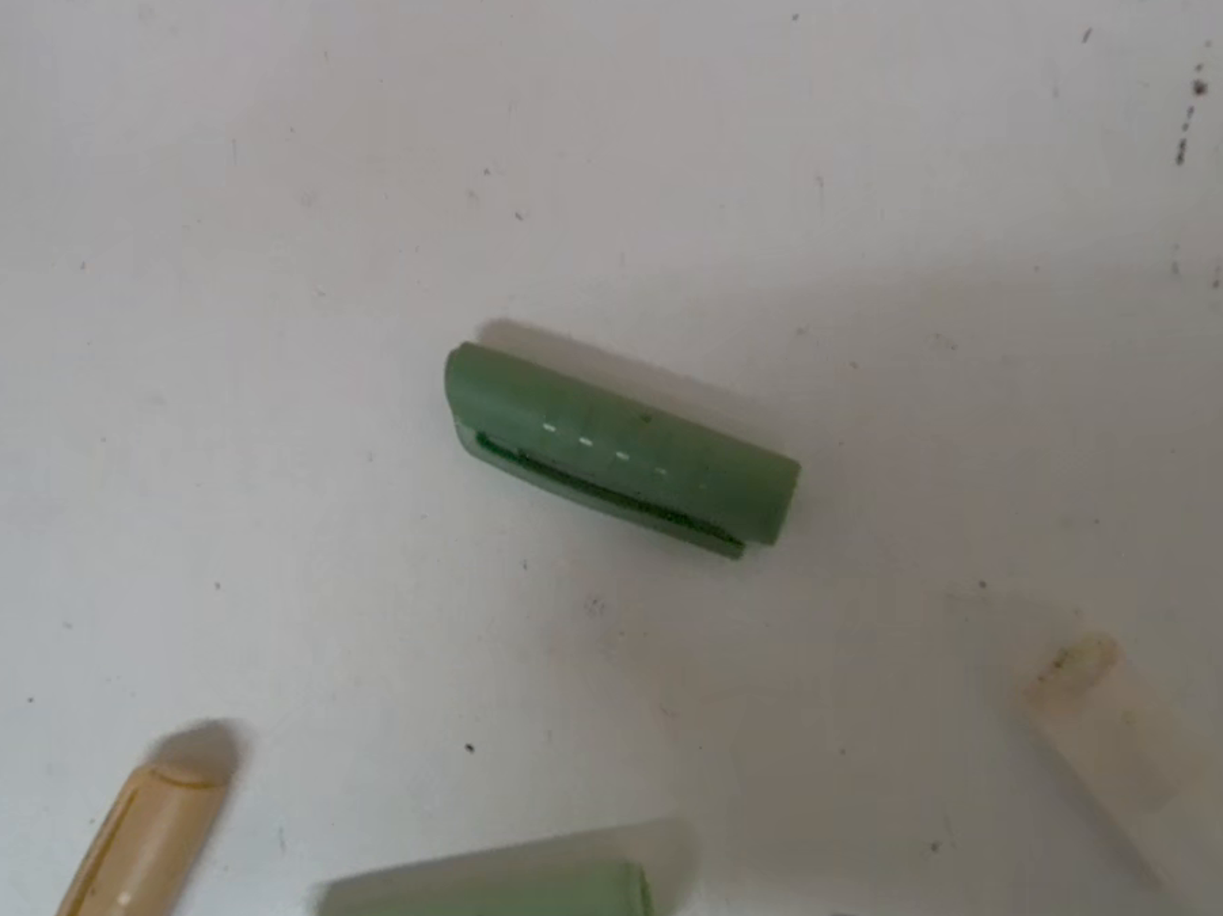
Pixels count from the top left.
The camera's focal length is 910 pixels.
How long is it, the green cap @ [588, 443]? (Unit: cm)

About 5.5 cm.

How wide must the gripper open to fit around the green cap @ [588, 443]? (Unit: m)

About 0.018 m.

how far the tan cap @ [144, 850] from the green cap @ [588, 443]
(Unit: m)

About 0.093 m.

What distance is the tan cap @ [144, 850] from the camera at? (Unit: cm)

About 14.5 cm.

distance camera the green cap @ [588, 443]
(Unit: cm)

About 14.1 cm.

